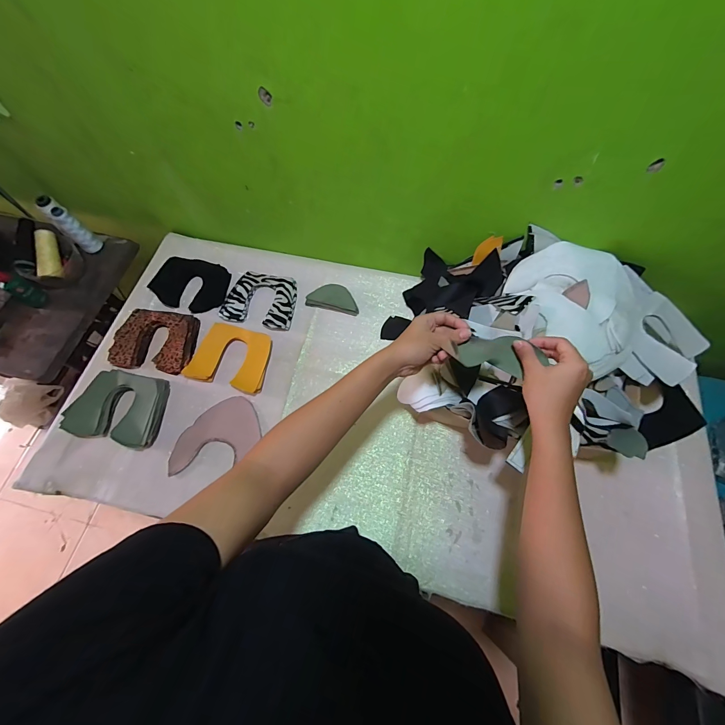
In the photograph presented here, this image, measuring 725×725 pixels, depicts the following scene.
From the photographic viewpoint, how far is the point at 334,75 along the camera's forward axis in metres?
0.448

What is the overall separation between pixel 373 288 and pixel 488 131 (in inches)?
14.35

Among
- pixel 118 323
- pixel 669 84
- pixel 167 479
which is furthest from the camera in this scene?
pixel 118 323

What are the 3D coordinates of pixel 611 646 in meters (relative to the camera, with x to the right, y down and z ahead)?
(0.381, 0.434, 0.502)

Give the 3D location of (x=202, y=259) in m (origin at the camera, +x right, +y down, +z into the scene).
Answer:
(-0.383, -0.248, 0.787)

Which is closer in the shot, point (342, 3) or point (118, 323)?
point (342, 3)

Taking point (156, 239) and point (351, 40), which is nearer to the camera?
point (351, 40)

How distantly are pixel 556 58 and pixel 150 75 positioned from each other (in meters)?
0.566

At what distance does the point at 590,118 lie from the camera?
421 millimetres

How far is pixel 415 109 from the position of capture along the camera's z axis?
0.457 metres

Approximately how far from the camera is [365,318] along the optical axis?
719mm

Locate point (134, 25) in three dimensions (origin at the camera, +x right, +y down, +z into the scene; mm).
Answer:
(-309, -456, 444)

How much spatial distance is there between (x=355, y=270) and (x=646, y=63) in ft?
1.810

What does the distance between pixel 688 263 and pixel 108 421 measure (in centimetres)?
110.3

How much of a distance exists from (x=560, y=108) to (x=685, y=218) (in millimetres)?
281

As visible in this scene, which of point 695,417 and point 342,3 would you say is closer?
point 342,3

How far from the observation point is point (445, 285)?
0.672 m

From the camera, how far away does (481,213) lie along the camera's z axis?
0.580m

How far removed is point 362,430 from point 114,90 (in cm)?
73.0

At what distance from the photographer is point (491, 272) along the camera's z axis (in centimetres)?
63.6

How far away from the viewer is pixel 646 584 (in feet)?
1.695

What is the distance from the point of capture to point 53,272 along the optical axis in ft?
2.465

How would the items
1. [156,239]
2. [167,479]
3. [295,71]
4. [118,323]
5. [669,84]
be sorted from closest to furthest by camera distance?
[669,84] < [295,71] < [167,479] < [118,323] < [156,239]
